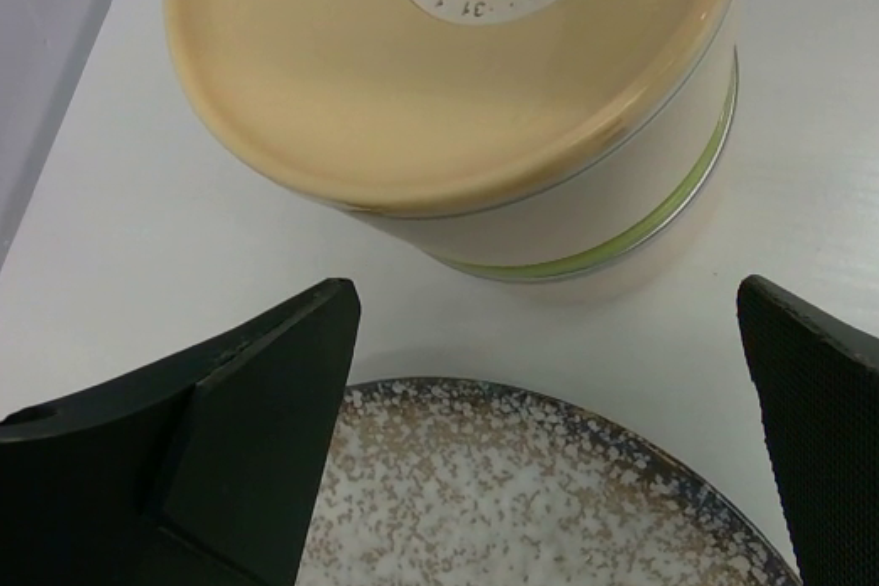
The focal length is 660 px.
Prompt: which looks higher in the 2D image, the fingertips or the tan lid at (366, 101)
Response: The tan lid at (366, 101)

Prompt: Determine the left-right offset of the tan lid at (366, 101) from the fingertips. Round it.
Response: Left: 0.03 m

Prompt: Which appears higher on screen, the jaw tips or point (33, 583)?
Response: The jaw tips

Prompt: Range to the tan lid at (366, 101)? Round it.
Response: Roughly 0.12 m

